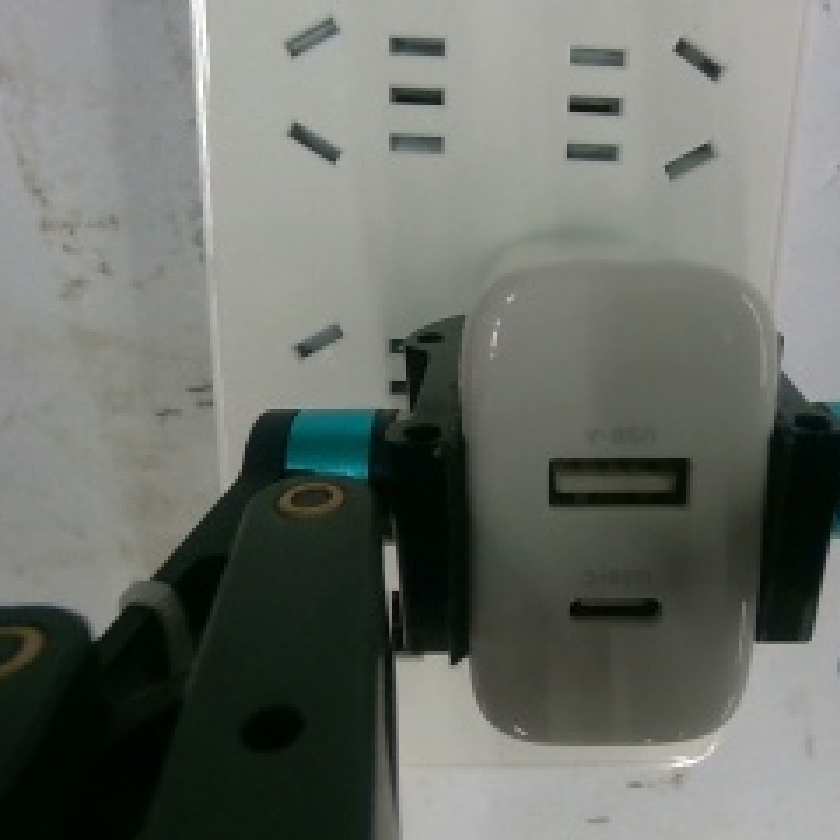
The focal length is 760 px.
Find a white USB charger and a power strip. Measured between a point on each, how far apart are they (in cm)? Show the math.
White USB charger: at (610, 509), depth ≈ 6.3 cm
Power strip: at (502, 159), depth ≈ 10.9 cm
Difference in the image plane ≈ 4.6 cm
Depth difference = 10.9 - 6.3 = 4.6 cm
Straight-line distance = √(difference in the image plane² + depth difference²) = √(4.6² + 4.6²) = 6.5 cm
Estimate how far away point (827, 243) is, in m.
0.14
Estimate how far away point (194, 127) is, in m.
0.13
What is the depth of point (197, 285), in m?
0.14
